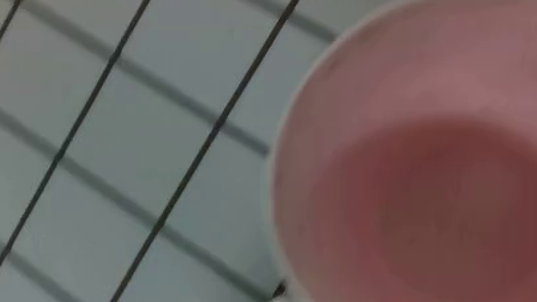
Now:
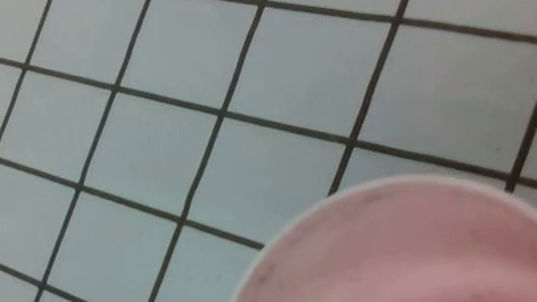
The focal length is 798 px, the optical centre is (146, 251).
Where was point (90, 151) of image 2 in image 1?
out of view
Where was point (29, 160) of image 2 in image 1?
out of view
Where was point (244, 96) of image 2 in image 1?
out of view
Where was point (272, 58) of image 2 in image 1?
out of view
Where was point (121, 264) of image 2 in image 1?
out of view
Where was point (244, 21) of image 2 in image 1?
out of view
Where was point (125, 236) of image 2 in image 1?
out of view
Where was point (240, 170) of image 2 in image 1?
out of view
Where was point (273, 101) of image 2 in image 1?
out of view
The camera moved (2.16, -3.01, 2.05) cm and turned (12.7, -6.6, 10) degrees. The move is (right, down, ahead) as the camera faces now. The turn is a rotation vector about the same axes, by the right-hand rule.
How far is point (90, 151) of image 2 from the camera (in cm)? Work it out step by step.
Same point in image 1: out of view, so can't triangulate
Estimated depth ≈ 27.0 cm
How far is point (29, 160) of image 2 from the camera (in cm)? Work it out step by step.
Same point in image 1: out of view, so can't triangulate
Estimated depth ≈ 28.2 cm
